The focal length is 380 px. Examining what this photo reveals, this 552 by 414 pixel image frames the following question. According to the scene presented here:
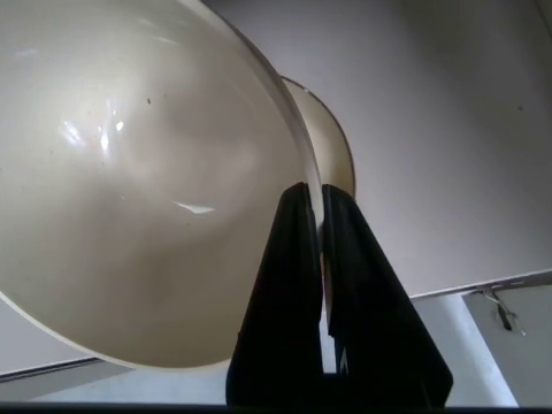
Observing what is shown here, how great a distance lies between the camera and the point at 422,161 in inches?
8.27

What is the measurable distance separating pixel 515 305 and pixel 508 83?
20.5 centimetres

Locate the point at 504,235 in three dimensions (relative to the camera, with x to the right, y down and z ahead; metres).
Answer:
(0.120, 0.015, 0.193)

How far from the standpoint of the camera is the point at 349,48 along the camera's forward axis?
0.782ft

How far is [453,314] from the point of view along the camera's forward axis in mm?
555

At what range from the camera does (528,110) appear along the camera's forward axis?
0.20 m

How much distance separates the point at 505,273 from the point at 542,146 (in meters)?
0.07

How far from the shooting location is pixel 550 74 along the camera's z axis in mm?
204

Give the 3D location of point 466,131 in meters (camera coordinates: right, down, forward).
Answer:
(0.107, -0.043, 0.208)

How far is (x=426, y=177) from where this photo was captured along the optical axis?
0.682 feet

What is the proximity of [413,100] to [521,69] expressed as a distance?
62mm

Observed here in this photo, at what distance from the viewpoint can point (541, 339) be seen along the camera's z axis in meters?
0.29

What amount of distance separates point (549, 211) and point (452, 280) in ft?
0.20

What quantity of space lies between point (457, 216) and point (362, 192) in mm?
52

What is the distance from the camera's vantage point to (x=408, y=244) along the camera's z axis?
204 mm

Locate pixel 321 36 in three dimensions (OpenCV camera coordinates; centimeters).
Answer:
(3.0, -11.3, 24.7)

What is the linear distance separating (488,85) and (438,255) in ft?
0.34

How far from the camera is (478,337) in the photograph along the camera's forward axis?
0.54m
